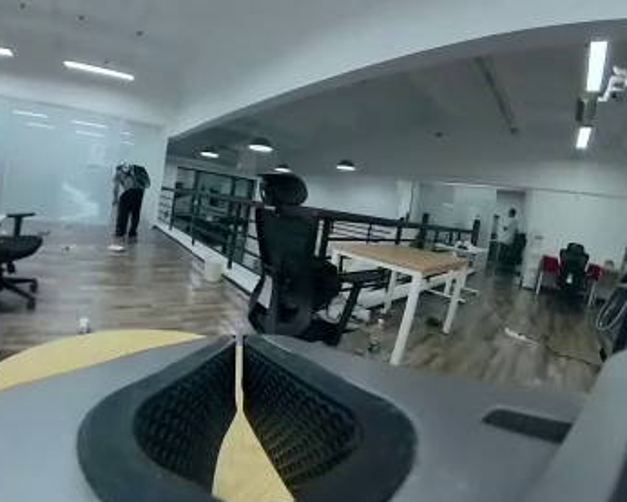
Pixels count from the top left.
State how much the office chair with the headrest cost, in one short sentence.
The photo doesn't show what the chair cost, so I can't tell.
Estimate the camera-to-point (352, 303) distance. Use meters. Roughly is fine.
1.4 m
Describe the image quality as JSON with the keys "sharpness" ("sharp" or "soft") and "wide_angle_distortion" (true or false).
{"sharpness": "soft", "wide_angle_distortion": true}
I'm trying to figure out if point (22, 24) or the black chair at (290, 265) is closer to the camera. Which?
The black chair at (290, 265)
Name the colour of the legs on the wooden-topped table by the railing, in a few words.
White
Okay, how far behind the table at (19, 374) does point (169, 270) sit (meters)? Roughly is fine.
2.7 m
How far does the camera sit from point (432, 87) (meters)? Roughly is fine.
4.5 m
